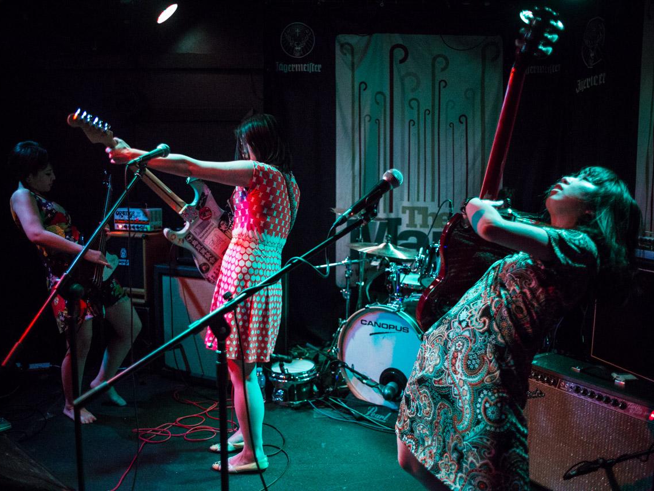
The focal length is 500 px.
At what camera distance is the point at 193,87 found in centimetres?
448

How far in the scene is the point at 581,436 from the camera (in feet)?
7.11

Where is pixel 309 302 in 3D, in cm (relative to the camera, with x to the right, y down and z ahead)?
(-16, 54, 475)

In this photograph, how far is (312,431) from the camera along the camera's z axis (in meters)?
3.24

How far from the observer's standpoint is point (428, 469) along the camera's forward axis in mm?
1618

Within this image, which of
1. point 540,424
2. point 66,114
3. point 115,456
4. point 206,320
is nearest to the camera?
point 206,320

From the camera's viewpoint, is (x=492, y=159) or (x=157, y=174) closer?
(x=492, y=159)

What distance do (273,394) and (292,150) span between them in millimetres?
2195

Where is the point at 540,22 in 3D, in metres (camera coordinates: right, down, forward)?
(0.66, -0.69, 1.55)

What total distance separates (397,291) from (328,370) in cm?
81

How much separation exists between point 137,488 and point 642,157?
365cm

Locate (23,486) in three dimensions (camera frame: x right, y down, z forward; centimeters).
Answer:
(-104, 83, 171)

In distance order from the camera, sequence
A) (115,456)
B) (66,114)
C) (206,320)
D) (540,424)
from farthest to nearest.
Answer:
(66,114) → (115,456) → (540,424) → (206,320)

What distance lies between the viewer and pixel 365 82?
4.56 meters

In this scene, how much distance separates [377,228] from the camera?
185 inches

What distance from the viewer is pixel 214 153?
14.8 ft

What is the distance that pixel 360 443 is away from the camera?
309 cm

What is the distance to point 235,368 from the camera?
8.40 ft

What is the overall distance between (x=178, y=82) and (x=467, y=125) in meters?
2.62

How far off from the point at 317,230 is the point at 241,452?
2.39 m

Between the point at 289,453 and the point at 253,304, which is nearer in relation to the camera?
the point at 253,304

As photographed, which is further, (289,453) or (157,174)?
(157,174)

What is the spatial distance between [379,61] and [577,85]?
1.66m
